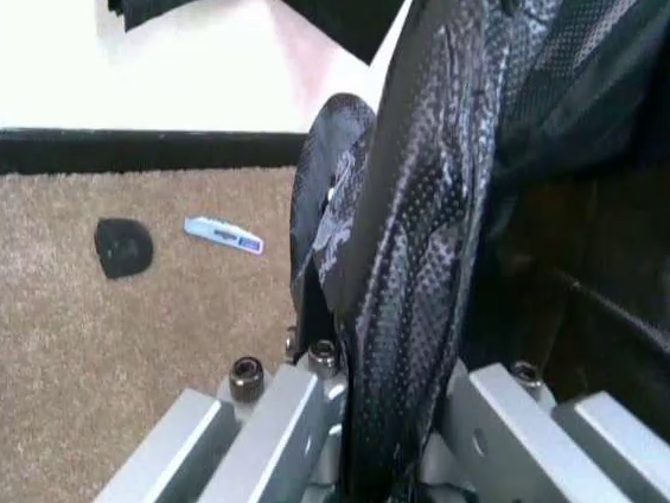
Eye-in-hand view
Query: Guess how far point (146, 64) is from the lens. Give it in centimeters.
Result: Approx. 40.0 cm.
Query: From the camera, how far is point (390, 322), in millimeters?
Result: Approx. 84 mm.
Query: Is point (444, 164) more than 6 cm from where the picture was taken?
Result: Yes.
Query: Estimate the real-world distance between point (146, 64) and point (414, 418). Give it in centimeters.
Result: Approx. 41.9 cm.
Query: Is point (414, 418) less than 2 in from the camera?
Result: No.
